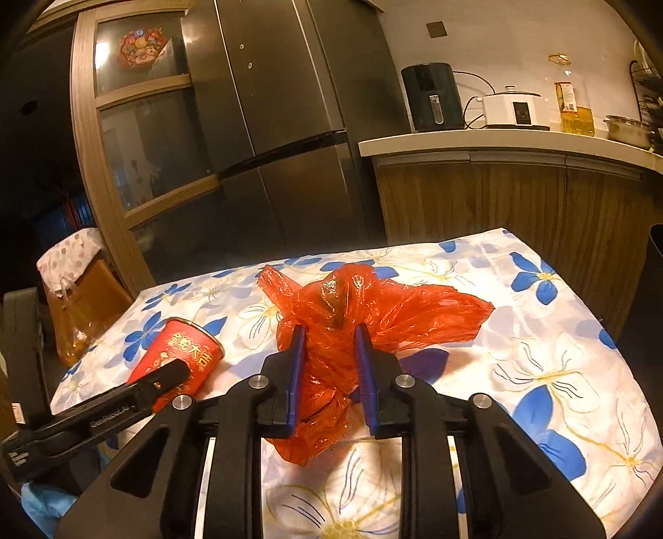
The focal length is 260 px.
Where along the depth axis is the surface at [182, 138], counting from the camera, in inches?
Approx. 39.3 inches.
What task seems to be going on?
The gripper seems to be picking up or handling a crumpled red plastic bag on the table.
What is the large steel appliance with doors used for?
Keeping food cold
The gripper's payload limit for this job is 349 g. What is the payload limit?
The payload limit is 349 g.
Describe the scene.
A black gripper is over a table with a white, blue-flowered cloth, where a crumpled red plastic bag sits between its jaws and a red can lies to the left. Behind the table are a large steel refrigerator and a wood-fronted kitchen counter. The counter holds a black appliance, a white appliance, a bottle of yellow liquid and a pot.
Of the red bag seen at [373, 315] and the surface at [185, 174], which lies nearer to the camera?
The red bag seen at [373, 315].
